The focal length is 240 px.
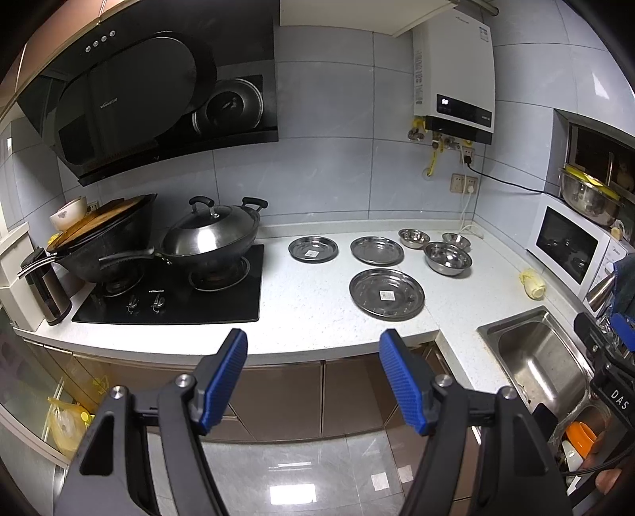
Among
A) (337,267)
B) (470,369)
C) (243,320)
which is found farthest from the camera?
(337,267)

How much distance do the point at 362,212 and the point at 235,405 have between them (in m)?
0.810

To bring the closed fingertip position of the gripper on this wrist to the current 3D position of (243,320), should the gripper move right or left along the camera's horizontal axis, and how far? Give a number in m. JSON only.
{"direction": "left", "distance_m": 0.167}

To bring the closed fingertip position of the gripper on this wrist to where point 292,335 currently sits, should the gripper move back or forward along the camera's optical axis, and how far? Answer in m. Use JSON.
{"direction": "forward", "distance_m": 0.380}

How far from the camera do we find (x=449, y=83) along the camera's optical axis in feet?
1.754

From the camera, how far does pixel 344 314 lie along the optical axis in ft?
1.852

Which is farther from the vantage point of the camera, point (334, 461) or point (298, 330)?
point (334, 461)

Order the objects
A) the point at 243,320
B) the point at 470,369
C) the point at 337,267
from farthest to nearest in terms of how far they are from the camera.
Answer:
the point at 337,267 > the point at 243,320 > the point at 470,369

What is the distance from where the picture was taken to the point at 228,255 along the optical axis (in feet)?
1.848

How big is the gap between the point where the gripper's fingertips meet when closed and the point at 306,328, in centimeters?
41.2

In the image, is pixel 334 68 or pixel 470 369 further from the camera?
pixel 334 68

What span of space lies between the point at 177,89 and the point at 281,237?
638 mm

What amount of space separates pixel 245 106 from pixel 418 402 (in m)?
0.792

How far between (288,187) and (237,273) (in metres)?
0.358

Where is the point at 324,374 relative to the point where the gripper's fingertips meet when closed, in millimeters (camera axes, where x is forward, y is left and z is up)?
(419, -25, -224)

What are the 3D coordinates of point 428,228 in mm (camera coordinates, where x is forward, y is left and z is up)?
(966, -492, 168)

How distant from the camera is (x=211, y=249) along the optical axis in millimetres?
527

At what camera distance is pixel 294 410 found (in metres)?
0.655

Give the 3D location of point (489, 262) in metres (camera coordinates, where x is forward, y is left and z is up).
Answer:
(0.756, -0.669, 0.019)

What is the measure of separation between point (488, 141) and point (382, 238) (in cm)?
59.5

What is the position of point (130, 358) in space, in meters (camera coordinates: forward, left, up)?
(0.445, 0.458, -0.226)

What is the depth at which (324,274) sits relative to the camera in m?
0.705

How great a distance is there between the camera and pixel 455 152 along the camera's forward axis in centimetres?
80.9

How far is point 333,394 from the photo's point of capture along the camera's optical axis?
623mm

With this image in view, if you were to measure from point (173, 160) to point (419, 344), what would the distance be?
3.151ft

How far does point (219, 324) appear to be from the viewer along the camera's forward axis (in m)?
0.532
